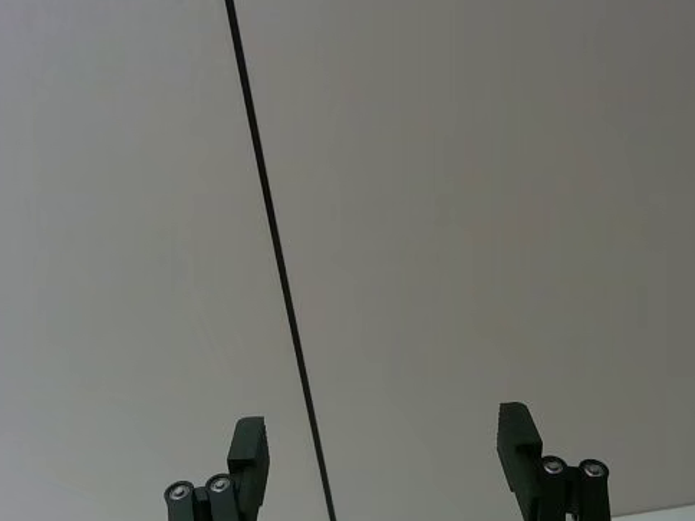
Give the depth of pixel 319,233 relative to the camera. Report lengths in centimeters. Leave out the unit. 31
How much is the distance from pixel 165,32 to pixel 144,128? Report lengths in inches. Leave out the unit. 2
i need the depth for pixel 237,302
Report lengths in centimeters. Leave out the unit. 33
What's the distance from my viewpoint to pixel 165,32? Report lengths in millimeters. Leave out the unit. 278
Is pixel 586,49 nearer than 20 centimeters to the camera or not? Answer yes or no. No
